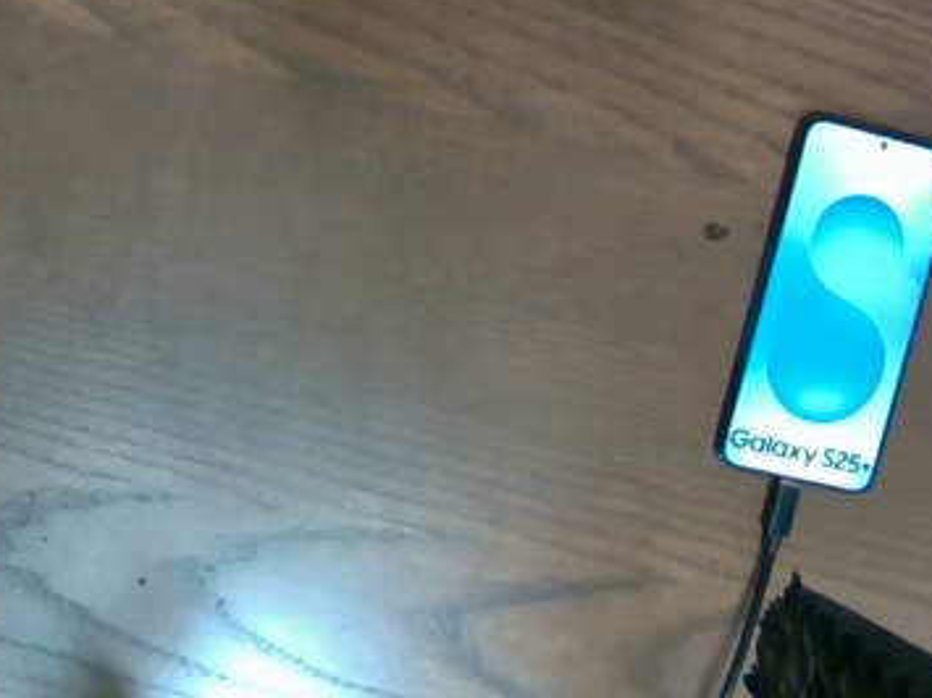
How deep is the phone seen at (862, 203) relative to the fingertips, in the gripper's pointing direction?
Approx. 0.290 meters.

If I wanted my jaws lined up with the phone, how far would I slide sideways?
Right by 0.226 meters.

